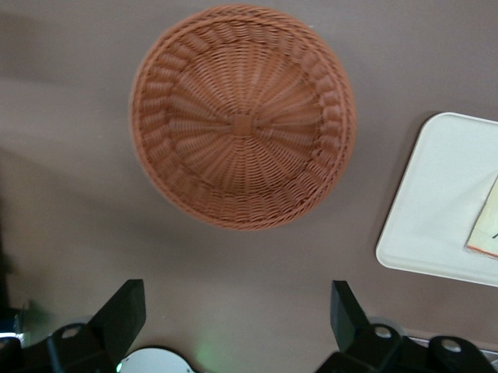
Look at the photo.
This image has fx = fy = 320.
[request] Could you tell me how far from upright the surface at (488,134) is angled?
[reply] Roughly 90°
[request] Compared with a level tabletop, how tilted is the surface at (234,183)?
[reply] Roughly 1°
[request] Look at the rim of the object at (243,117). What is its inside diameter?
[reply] Roughly 27.2 centimetres
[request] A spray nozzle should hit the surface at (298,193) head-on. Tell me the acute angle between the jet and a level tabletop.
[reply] Roughly 37°
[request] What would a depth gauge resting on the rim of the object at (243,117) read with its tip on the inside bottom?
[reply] Roughly 4.6 centimetres
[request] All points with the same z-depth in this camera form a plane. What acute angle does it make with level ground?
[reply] Roughly 23°
